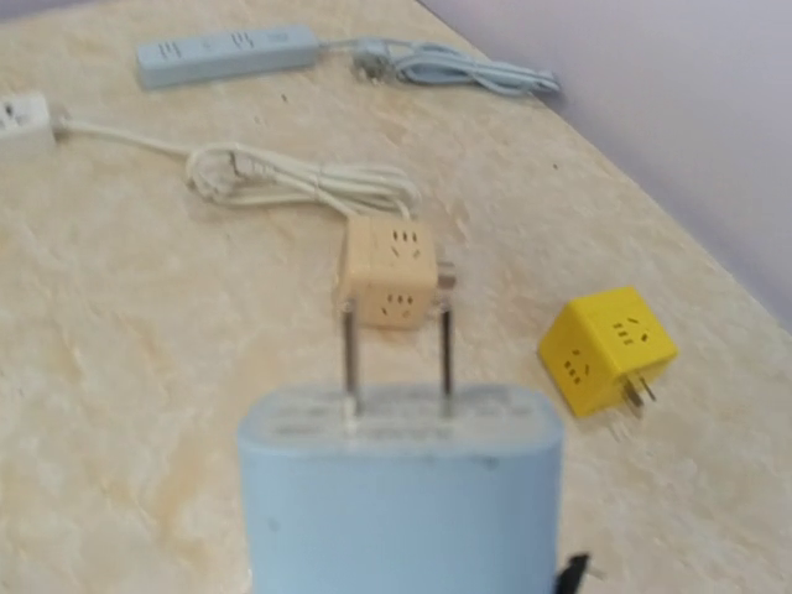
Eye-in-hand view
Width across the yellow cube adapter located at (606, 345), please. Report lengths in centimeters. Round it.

roughly 8 centimeters

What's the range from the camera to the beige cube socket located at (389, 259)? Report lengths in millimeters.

Approximately 386 millimeters.

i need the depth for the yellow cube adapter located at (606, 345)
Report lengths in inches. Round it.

Roughly 15 inches from the viewpoint.

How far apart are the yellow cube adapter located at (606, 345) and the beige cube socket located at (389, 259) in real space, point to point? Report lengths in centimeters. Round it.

That's roughly 14 centimeters.

